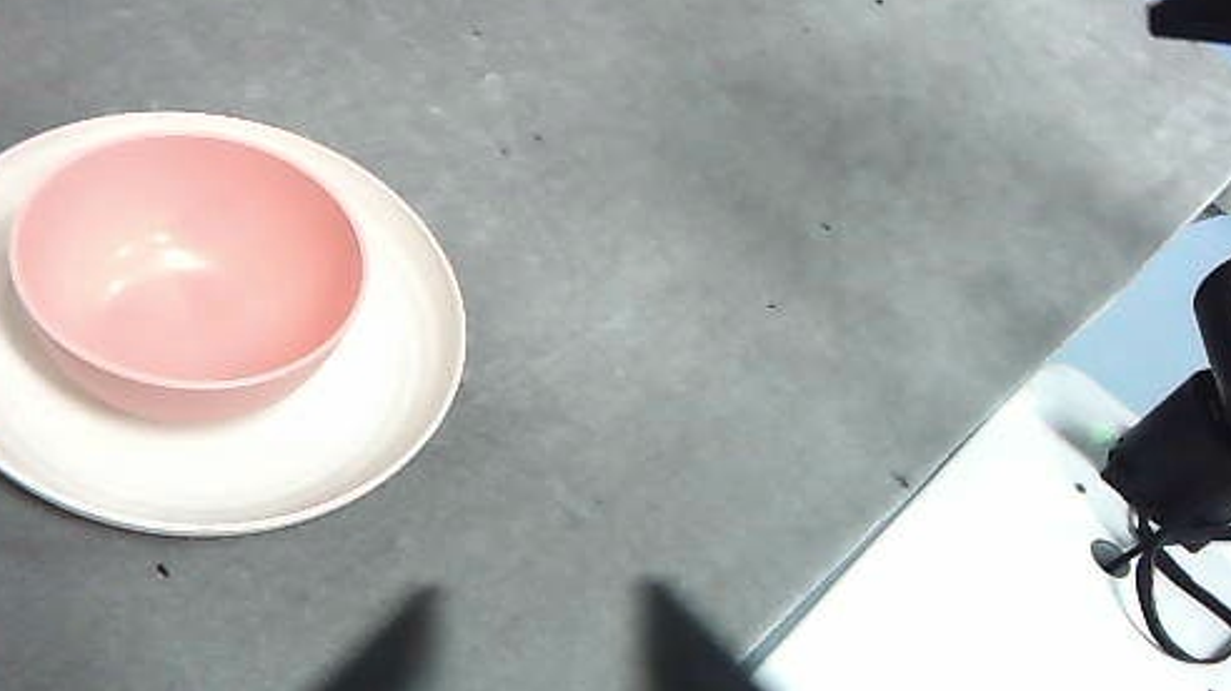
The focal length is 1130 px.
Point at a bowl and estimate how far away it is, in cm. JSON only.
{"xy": [188, 271], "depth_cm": 46.7}
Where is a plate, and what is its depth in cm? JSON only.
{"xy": [278, 466], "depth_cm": 42.2}
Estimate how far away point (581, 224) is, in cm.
56.0
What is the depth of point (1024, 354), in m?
0.605
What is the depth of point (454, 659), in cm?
39.7
